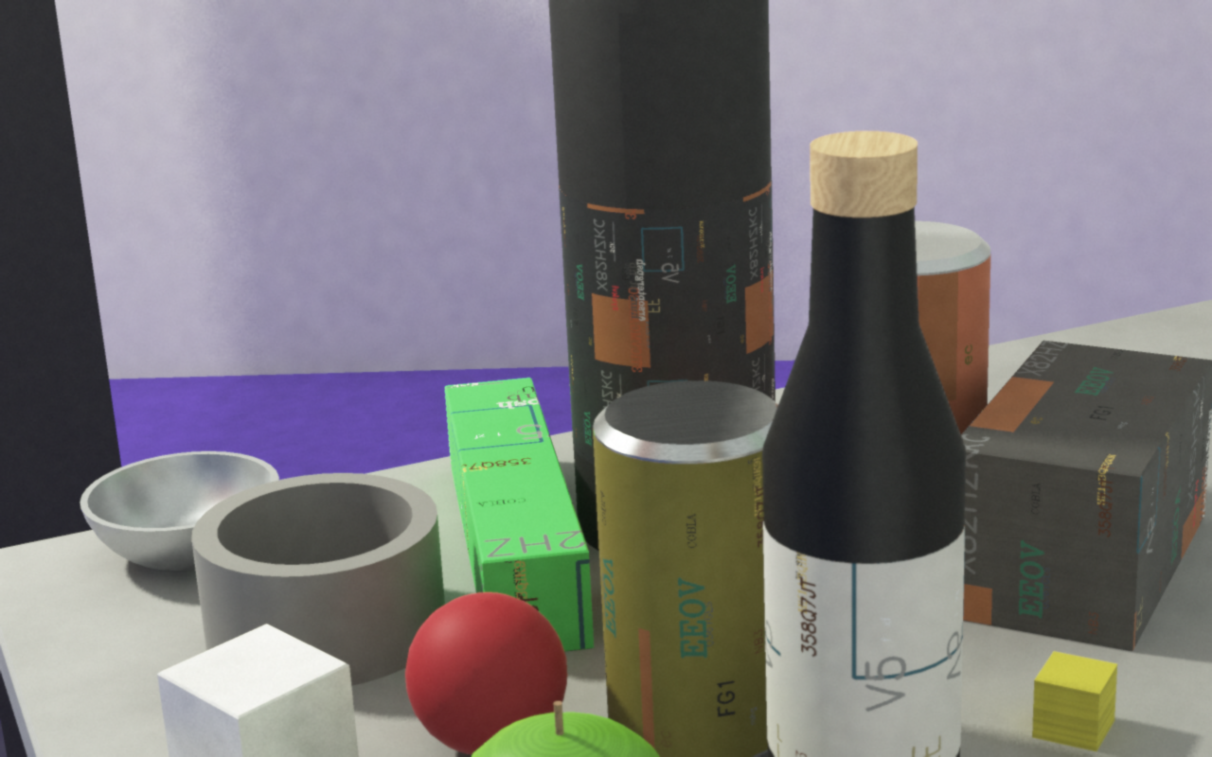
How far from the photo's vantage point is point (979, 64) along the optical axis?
3.495m

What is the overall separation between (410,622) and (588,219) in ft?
0.573

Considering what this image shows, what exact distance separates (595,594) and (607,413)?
0.163m

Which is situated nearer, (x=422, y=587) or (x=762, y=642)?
(x=762, y=642)

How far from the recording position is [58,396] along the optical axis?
1.955 m

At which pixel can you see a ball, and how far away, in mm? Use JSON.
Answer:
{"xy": [483, 669], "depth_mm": 669}

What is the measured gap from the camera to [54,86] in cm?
186.1

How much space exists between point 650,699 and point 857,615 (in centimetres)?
12.2

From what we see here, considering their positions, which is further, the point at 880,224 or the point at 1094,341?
the point at 1094,341

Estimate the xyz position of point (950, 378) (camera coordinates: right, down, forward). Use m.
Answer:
(0.143, 0.000, 0.828)

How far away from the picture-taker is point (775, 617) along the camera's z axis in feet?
1.958

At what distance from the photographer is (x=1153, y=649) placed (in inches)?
29.49

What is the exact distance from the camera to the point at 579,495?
0.856 m

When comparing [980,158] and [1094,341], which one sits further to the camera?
[980,158]

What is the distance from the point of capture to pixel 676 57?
759 mm

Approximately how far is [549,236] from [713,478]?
3017 mm

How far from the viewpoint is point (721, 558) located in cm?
65.2

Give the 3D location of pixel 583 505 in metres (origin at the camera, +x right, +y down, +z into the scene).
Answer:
(-0.010, 0.055, 0.854)

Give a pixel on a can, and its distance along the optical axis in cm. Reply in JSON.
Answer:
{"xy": [685, 565], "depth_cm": 65.2}
